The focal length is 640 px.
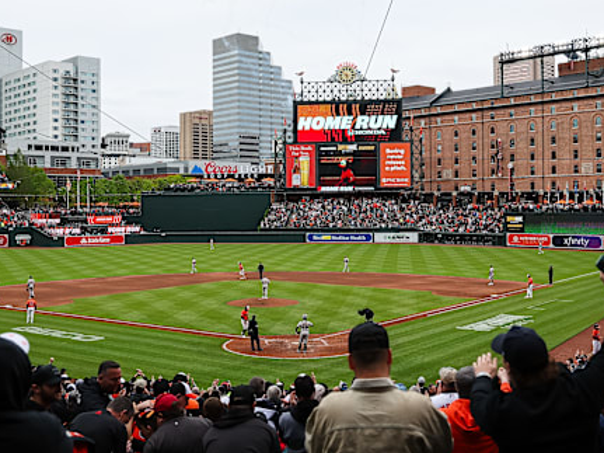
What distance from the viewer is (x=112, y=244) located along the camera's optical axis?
69.8 meters

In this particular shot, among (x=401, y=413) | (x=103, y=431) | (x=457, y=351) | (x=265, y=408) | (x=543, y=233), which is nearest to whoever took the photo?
(x=401, y=413)

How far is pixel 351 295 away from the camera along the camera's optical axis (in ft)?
116

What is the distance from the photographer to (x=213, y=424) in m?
5.39

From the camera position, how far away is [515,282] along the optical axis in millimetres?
39488

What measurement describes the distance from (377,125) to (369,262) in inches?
1268

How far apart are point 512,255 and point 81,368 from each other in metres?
42.2

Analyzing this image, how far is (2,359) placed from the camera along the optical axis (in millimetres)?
3208

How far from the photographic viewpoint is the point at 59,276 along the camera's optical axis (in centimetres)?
4407

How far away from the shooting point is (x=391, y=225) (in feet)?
245

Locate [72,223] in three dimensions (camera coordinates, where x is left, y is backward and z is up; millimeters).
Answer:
(26822, -74769, 307)

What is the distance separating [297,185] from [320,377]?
196 ft

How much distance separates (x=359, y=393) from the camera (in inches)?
150

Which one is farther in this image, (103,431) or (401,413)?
(103,431)

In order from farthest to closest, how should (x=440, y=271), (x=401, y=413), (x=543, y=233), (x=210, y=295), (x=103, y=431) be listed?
1. (x=543, y=233)
2. (x=440, y=271)
3. (x=210, y=295)
4. (x=103, y=431)
5. (x=401, y=413)

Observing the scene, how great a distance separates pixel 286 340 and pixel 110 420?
19.5 meters

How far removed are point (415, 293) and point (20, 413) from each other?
109 ft

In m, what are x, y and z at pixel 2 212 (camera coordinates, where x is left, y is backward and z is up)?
(33.92, -72.57, 1.56)

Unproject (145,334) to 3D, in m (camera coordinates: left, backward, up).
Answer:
(6.29, -25.51, -4.33)

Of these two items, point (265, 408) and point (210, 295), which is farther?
point (210, 295)

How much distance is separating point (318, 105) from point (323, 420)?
78.4 meters

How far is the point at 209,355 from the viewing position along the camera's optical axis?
22.0 metres
